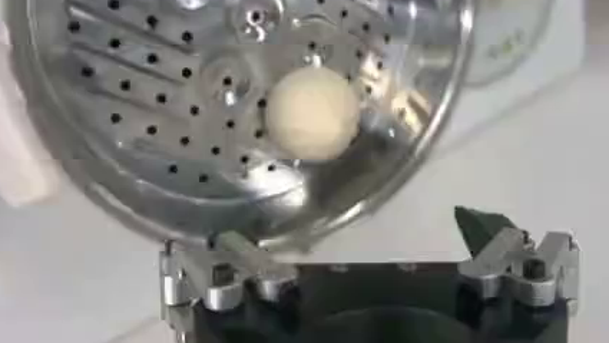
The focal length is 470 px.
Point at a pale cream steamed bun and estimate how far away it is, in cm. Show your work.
Position in the image: (313, 108)
Edge pixels: (313, 66), (313, 160)
Span in the image = 160 - 66 = 94 px
True span ≈ 6.9 cm
Depth = focal length * true span / span in the image = 470 * 6.9 / 94 = 34.5 cm
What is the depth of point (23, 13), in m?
0.215
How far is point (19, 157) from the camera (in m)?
0.240
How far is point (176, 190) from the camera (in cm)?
34.1
